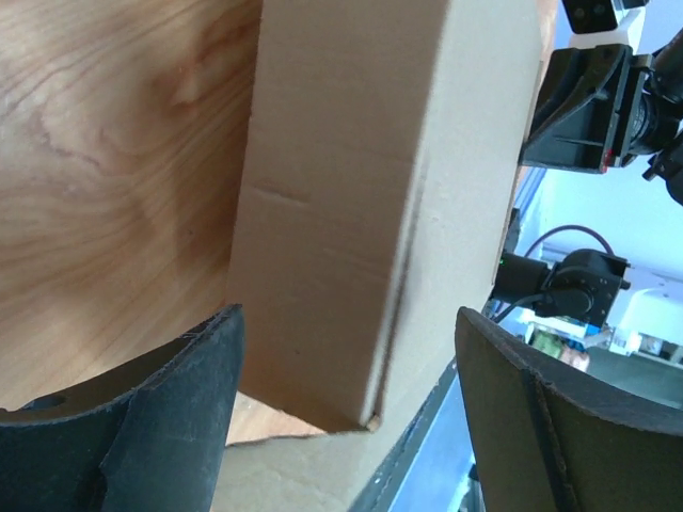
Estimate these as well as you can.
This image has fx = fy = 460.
[request] In terms of depth, which comes first from the camera: the point at (622, 296) or the point at (466, 58)?
[reply] the point at (466, 58)
[request] In terms of depth, which comes first from the camera: the point at (112, 317) or the point at (511, 443)?
[reply] the point at (511, 443)
[request] In terms of depth, which comes first from the camera: the point at (56, 224) or the point at (573, 100)?
[reply] the point at (56, 224)
[request] For the log: distance between the point at (573, 100) and the point at (56, 224) in inches? No need to be exact.
[reply] 14 inches
[request] I'm wondering how far the point at (511, 443) is from the point at (622, 296). Report lengths in inches. No need to be exact.
[reply] 19 inches
[request] Estimate the distance that separates the point at (466, 58) and the point at (112, 317). Report lengths in inches. No need to be exact.
[reply] 6 inches
[request] From the camera, how far is the point at (660, 161) in inches? No need to be exact.
[reply] 16 inches
